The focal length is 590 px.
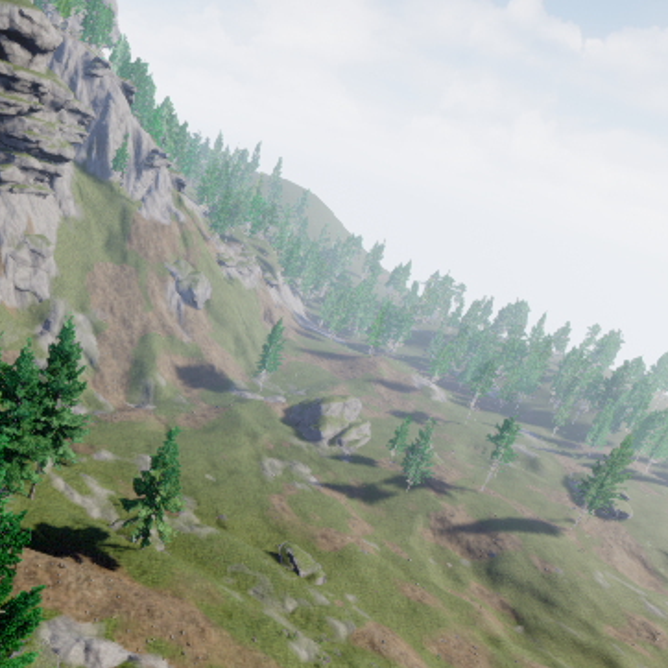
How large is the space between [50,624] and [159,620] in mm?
7174

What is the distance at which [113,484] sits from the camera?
55845mm

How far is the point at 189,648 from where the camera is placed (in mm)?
34942

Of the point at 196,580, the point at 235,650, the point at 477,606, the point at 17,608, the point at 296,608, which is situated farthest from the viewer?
the point at 477,606

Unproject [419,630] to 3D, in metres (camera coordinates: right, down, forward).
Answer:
(7.14, 26.50, 53.86)

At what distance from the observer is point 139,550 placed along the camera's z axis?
4263cm

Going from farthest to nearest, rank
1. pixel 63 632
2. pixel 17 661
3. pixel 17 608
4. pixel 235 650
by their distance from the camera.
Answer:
1. pixel 235 650
2. pixel 63 632
3. pixel 17 661
4. pixel 17 608

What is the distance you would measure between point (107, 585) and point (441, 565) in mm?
46223

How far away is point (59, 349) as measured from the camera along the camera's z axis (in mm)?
40373

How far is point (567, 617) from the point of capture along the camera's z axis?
68.3 meters

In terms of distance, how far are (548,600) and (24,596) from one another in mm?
69333

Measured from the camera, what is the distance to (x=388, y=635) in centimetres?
4937

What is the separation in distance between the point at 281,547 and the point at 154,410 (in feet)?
100

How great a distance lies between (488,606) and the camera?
67525 mm

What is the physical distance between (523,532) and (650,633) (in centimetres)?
1657

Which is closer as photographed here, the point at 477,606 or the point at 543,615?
the point at 477,606

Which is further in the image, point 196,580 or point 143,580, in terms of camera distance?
point 196,580

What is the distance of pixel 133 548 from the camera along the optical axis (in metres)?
42.5

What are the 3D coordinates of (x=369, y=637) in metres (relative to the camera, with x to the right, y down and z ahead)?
(2.44, 24.00, 46.97)

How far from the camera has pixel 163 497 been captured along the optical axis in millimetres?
40776

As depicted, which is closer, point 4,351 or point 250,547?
point 250,547

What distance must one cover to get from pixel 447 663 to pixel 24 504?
3713 cm

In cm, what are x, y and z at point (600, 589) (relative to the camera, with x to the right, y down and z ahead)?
(3051, 3036, 7495)
